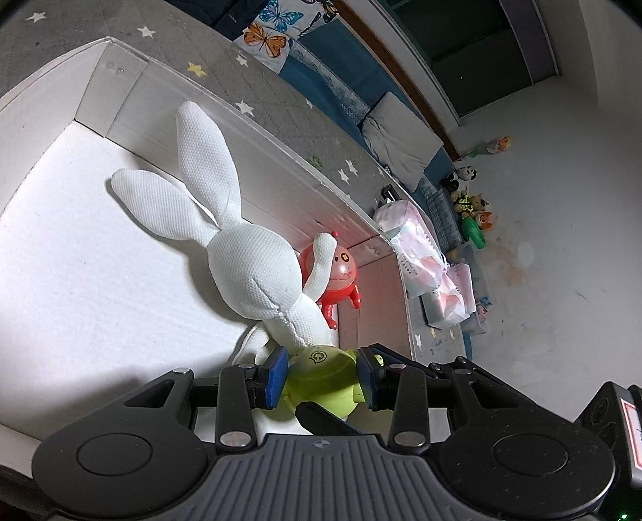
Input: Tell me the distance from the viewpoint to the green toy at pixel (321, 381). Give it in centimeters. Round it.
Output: About 15 cm.
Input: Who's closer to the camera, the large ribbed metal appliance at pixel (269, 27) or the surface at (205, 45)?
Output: The camera can't see the large ribbed metal appliance from here.
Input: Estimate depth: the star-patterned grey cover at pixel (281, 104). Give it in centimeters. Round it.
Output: Looks like 34 cm.
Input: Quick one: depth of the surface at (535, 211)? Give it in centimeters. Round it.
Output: That's 179 cm.
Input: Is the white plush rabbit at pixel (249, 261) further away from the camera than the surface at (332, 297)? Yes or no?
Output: no
